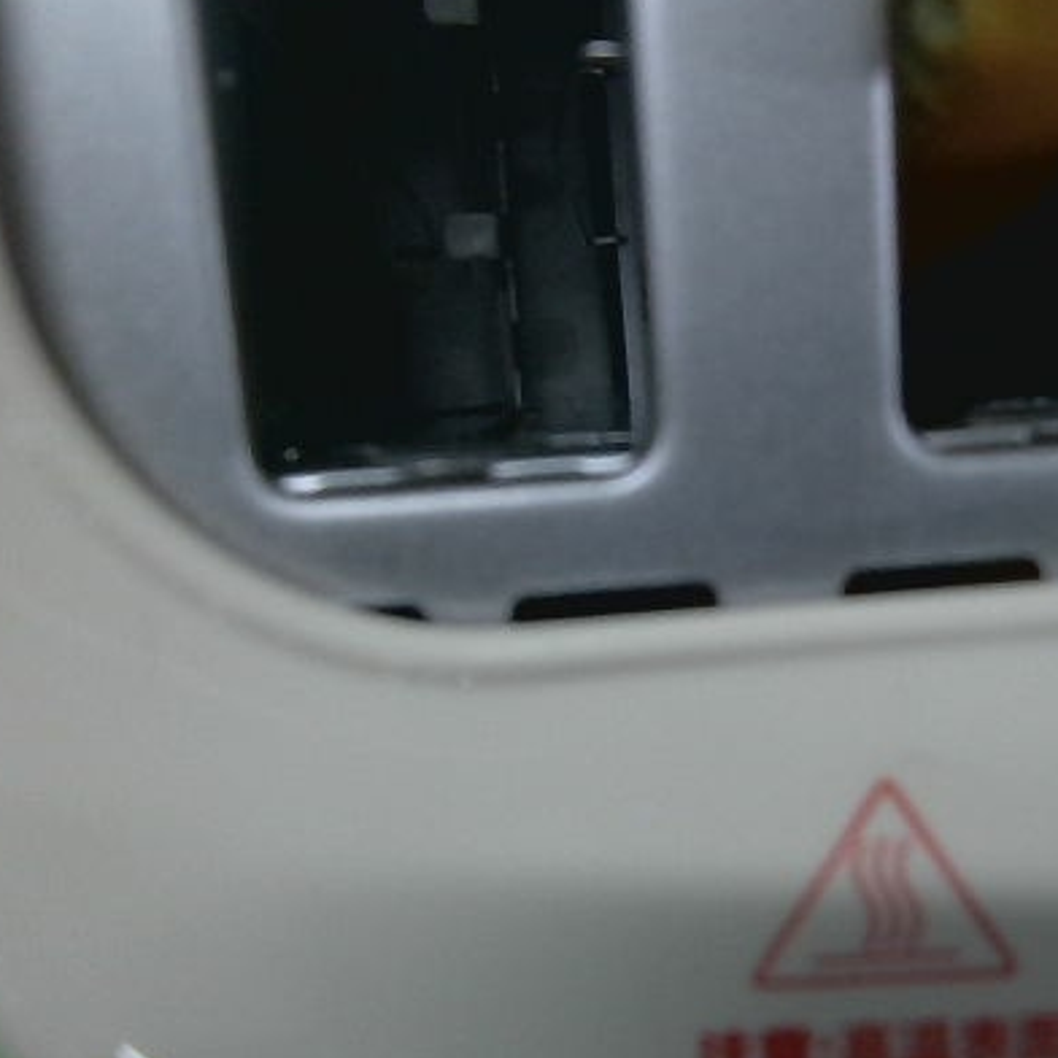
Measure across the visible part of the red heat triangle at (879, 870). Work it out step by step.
Real size ≈ 1.4 cm
Endpoints: (875, 787), (886, 986)
Size in the image = √((886 − 875)² + (986 − 787)²) = 199 px
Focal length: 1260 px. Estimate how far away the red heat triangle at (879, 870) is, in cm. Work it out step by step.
Depth = focal length × real size / size in the image = 1260 × 1.4 / 199 = 8.9 cm
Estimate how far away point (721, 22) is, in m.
0.077
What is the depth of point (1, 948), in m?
0.081
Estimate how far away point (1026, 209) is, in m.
0.096
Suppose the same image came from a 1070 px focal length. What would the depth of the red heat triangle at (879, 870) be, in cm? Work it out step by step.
Depth = focal length × real size / size in the image = 1070 × 1.4 / 199 = 7.5 cm
